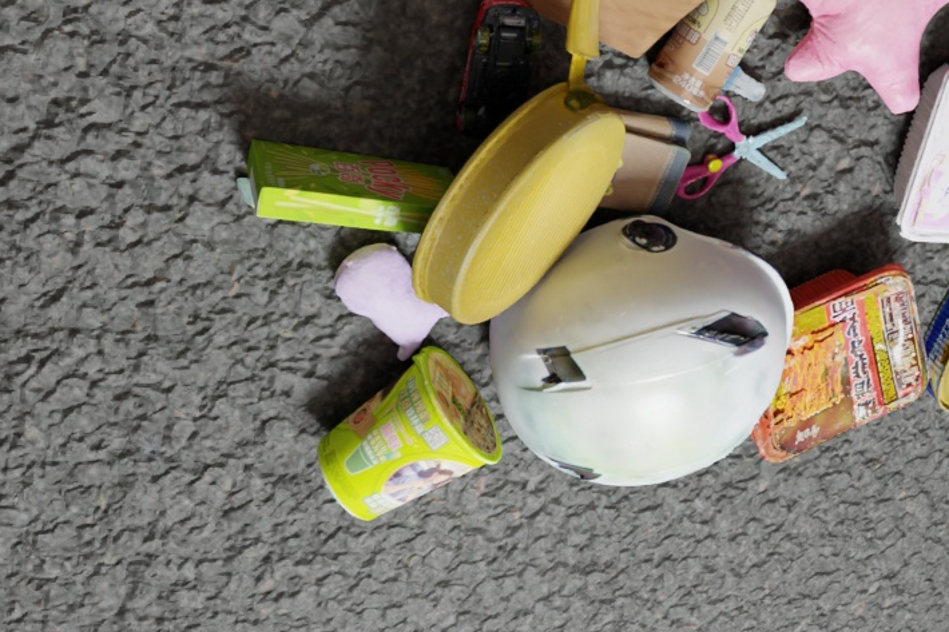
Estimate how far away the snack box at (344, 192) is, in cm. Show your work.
Opposite edges: (240, 179), (436, 206)
True size: about 14.7 cm
Size in the image = sqrt((436 - 240)^2 + (206 - 179)^2) = 198 px
Focal length: about 1230 px
Depth = focal length * true size / size in the image = 1230 * 14.7 / 198 = 91.3 cm
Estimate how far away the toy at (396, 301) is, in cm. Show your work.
Opposite edges: (347, 256), (429, 334)
True size: about 9.1 cm
Size in the image = sqrt((429 - 347)^2 + (334 - 256)^2) = 113 px
Depth = focal length * true size / size in the image = 1230 * 9.1 / 113 = 99.1 cm
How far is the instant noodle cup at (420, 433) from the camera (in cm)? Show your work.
Opposite edges: (323, 479), (483, 398)
True size: about 14.9 cm
Size in the image = sqrt((483 - 323)^2 + (479 - 398)^2) = 179 px
Depth = focal length * true size / size in the image = 1230 * 14.9 / 179 = 102.4 cm
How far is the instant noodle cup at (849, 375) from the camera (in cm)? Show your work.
Opposite edges: (898, 264), (765, 460)
True size: about 22.1 cm
Size in the image = sqrt((898 - 765)^2 + (460 - 264)^2) = 237 px
Depth = focal length * true size / size in the image = 1230 * 22.1 / 237 = 114.7 cm
